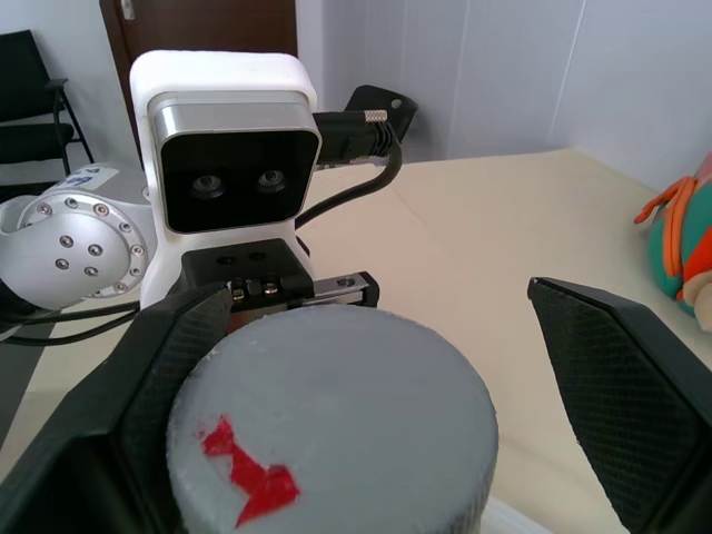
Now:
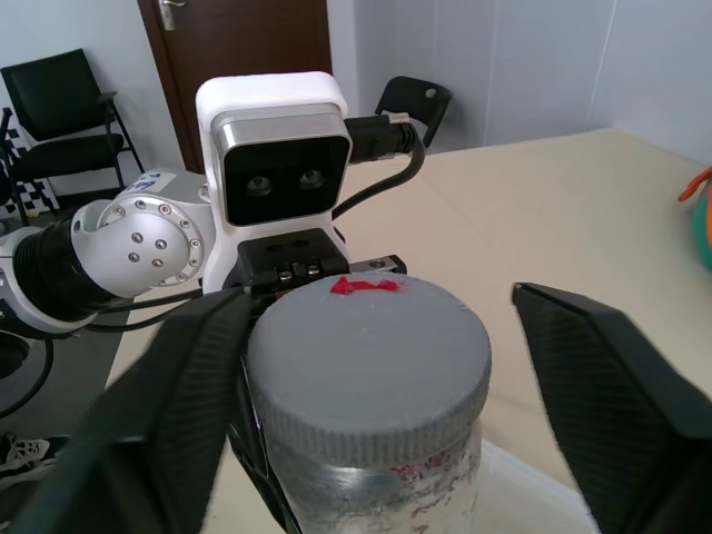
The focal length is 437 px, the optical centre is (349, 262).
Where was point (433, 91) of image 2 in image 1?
[399, 102]
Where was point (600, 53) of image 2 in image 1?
[562, 76]
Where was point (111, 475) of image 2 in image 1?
on the gripper
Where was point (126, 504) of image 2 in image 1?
on the gripper
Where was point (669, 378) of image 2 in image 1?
on the gripper
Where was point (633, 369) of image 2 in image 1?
on the gripper
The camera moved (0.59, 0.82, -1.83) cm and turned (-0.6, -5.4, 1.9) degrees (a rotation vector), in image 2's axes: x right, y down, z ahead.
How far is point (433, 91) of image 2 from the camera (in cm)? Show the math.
In image 1: (399, 102)
Lens distortion: small
Corrected for the turn = (399, 102) rotated by (0.6, 5.4, -1.9) degrees = (436, 92)
Shift in x = 436 - 433 = 3 px, too small to triangulate
Depth by eye ≈ 117.9 cm
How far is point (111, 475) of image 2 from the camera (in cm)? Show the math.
In image 1: it moves with the camera, so can't triangulate
Depth by eye ≈ 5.8 cm
